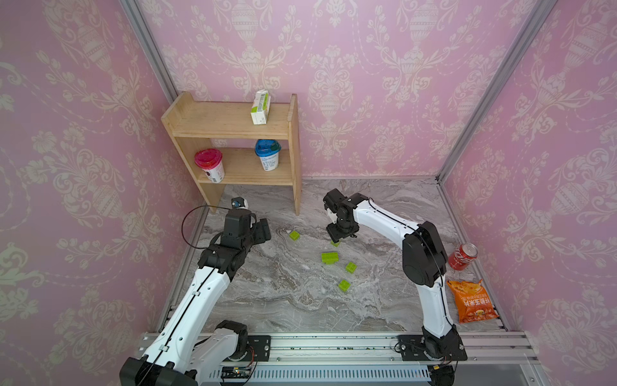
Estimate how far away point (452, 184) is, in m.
1.182
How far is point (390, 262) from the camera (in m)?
0.938
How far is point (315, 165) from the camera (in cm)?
120.1
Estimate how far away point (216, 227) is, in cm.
104.4
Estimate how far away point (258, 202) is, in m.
1.133
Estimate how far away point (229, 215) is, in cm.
57.0
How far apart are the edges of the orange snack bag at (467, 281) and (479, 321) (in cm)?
12.7
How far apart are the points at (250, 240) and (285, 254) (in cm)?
34.0
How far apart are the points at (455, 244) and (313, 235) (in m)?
0.591
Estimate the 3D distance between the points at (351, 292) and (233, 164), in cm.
68.9
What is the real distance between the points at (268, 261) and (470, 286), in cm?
73.6
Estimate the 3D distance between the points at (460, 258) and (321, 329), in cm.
54.9
